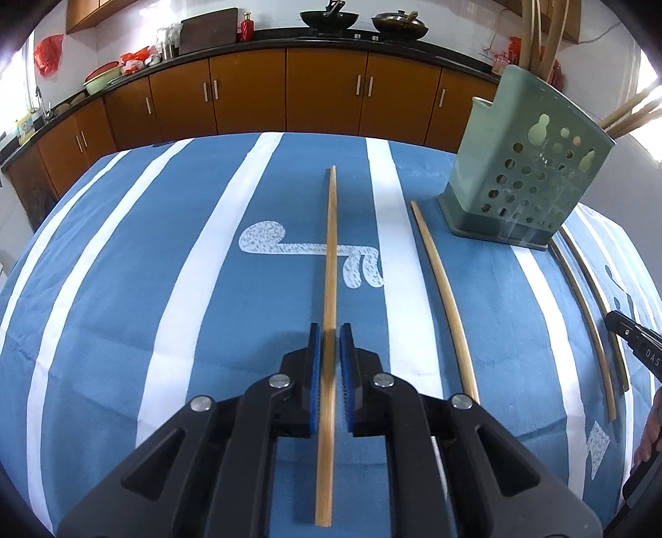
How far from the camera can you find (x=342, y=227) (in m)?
0.18

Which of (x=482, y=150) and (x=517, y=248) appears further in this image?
(x=517, y=248)

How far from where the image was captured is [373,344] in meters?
0.13

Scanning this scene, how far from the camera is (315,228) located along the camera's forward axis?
0.18 metres

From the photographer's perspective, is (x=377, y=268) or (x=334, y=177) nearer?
(x=377, y=268)

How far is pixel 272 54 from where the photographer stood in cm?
82.4

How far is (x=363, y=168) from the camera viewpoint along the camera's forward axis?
0.24 meters

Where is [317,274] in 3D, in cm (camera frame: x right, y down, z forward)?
(-0.8, 0.3, 15.5)

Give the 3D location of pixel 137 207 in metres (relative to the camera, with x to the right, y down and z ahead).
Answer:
(-0.185, -0.060, 0.188)

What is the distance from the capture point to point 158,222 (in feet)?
0.58

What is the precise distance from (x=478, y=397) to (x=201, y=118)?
4.837 feet

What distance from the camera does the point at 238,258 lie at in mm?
158

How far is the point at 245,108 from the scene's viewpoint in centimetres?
103.2

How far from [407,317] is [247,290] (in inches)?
3.70

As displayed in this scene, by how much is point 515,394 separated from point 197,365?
0.18 metres

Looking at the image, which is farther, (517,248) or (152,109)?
(152,109)

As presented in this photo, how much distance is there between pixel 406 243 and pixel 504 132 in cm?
10.7

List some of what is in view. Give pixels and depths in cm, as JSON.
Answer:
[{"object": "chopstick", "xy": [330, 248], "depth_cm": 16.6}, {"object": "holder", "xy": [526, 166], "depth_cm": 12.9}, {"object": "striped cloth", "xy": [124, 290], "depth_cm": 13.4}]
